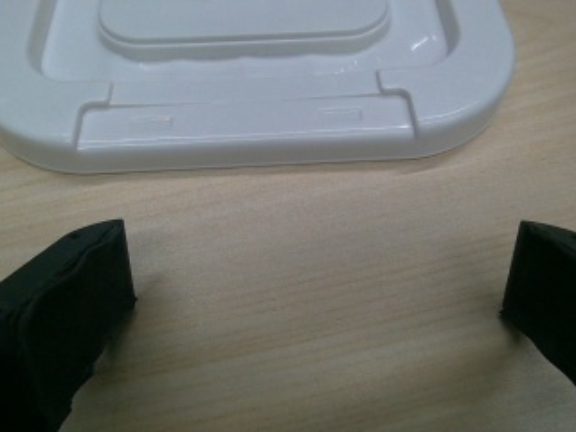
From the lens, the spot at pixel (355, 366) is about 3.7 inches away.
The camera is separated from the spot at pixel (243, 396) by 3.5 inches.
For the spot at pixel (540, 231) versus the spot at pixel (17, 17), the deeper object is the spot at pixel (17, 17).
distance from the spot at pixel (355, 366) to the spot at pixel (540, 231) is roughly 2.0 inches
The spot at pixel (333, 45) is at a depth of 5.0 inches.
